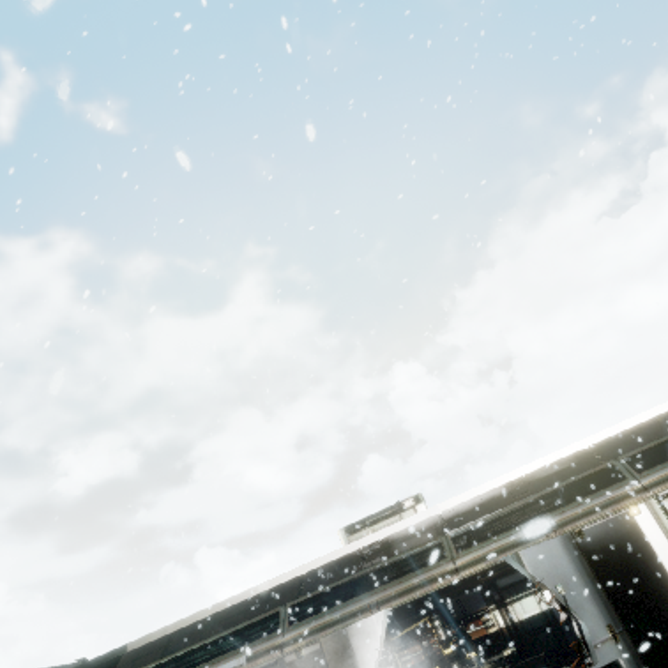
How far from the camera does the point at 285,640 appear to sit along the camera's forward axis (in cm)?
1049

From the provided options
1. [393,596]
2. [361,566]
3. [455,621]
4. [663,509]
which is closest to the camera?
[663,509]

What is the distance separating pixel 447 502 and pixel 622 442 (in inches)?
160

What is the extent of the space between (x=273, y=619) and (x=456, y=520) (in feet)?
21.6

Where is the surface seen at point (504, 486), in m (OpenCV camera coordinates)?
(3.91, 3.55, 12.73)

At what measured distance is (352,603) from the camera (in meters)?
10.5

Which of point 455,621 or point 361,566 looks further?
point 455,621

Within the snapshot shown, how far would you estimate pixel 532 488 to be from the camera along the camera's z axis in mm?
12028

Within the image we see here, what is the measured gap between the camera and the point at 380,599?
10.3m

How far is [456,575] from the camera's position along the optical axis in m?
9.96

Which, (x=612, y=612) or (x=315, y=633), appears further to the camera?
(x=315, y=633)

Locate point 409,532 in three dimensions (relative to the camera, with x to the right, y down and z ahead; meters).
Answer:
(1.73, 4.61, 12.72)

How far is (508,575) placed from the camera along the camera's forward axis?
16.8 metres

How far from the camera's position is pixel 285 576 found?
13.6 meters

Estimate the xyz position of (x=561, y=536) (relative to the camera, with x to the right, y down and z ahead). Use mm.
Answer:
(3829, 3444, 9323)

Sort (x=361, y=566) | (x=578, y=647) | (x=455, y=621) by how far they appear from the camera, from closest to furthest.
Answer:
(x=578, y=647)
(x=361, y=566)
(x=455, y=621)

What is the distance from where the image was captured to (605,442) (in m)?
12.4

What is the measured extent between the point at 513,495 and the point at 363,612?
4.20 metres

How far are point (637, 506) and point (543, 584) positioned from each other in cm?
223

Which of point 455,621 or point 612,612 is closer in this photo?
point 612,612

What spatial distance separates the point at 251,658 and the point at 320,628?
4.84 feet

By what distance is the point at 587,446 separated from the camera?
12.8 metres

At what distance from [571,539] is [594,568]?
1.83 feet
